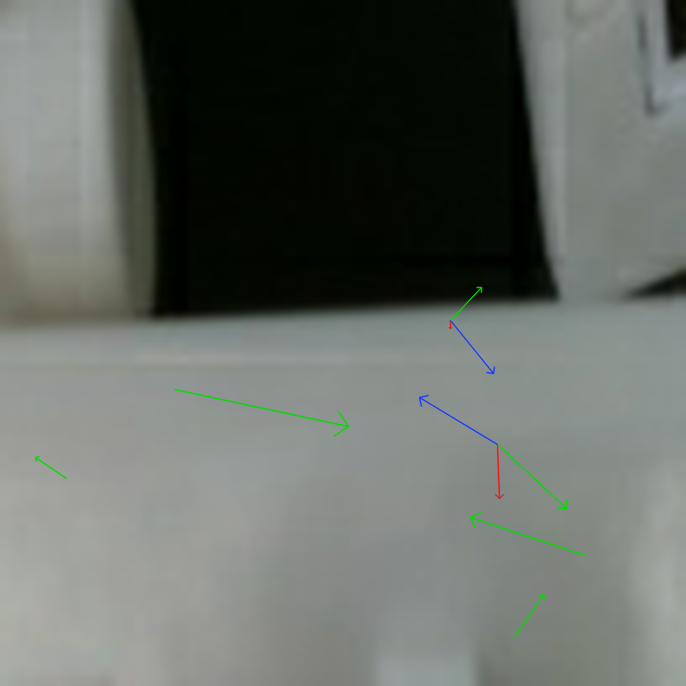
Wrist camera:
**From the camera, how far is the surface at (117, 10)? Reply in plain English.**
The camera sees the surface at (117, 10) at a depth of 10.3 centimeters.

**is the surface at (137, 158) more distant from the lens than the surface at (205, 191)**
No.

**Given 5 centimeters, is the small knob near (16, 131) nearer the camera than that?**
No.

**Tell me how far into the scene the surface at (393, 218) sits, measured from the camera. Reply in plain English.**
The z-distance from the camera to the surface at (393, 218) is 13.6 centimeters.

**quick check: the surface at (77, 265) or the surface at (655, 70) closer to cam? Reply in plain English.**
Looking at the surface at (77, 265) and the surface at (655, 70), what sits nearer the lens is the surface at (77, 265).

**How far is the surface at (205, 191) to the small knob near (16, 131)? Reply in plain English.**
A straight line from the surface at (205, 191) to the small knob near (16, 131) would be 3.9 centimeters long.

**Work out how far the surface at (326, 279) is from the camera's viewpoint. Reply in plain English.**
The surface at (326, 279) lies at roughly 13.7 centimeters from the camera.

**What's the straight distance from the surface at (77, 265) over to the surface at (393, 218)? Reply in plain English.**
The segment joining the surface at (77, 265) and the surface at (393, 218) has a length of 4.9 centimeters.

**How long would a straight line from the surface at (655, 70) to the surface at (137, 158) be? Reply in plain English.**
The distance from the surface at (655, 70) to the surface at (137, 158) is 5.7 centimeters.

